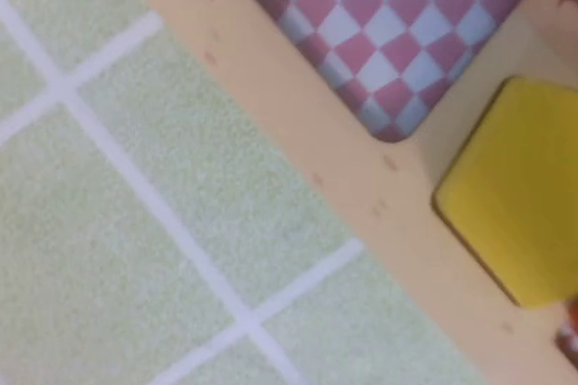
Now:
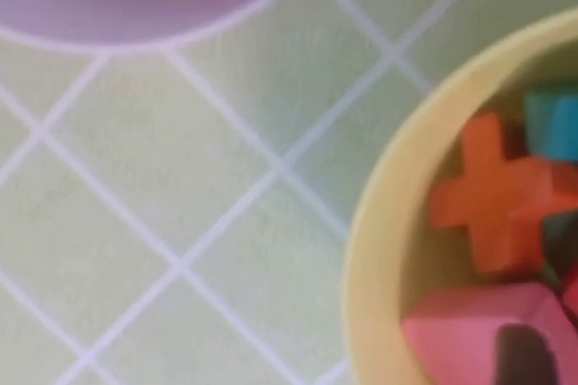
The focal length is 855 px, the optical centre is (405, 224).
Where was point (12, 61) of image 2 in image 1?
out of view
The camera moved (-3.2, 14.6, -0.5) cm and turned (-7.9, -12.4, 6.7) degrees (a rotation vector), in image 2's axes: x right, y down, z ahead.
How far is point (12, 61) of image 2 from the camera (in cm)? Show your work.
In image 1: out of view, so can't triangulate
Estimated depth ≈ 20.8 cm
